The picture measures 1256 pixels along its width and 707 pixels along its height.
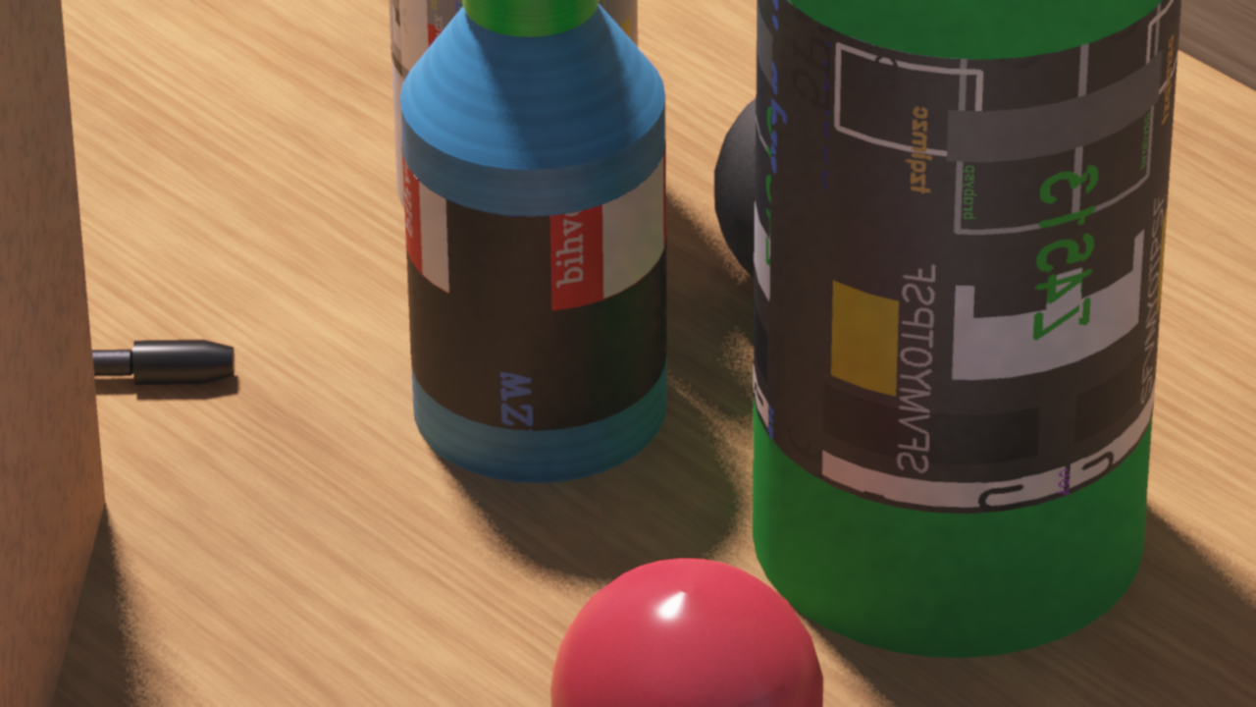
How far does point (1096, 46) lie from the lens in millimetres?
1003

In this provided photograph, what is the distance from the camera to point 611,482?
1140 mm

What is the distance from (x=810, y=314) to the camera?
3.452ft

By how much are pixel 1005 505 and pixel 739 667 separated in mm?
86

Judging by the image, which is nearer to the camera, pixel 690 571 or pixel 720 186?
pixel 690 571

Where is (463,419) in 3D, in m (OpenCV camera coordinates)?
(-0.037, 0.015, 1.136)

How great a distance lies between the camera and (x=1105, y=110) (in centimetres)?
101.4

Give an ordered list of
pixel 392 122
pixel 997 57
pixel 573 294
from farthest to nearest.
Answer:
pixel 392 122
pixel 573 294
pixel 997 57

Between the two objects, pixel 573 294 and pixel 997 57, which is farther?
pixel 573 294

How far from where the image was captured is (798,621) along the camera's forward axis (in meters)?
1.029

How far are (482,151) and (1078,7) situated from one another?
0.157 m

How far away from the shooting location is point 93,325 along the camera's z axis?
3.906 feet

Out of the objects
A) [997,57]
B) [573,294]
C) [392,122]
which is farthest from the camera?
[392,122]

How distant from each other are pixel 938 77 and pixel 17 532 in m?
0.212

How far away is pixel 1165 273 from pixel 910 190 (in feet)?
0.658

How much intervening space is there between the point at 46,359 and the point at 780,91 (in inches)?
6.53

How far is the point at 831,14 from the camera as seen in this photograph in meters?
1.005

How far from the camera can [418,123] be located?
3.612 feet

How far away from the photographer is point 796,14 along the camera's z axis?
1014mm

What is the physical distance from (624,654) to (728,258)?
0.713 ft

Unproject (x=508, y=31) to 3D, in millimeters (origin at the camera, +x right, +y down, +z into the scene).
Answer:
(-26, -70, 1086)

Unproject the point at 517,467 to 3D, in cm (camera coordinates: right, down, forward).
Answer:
(-2.5, 2.6, 113.8)
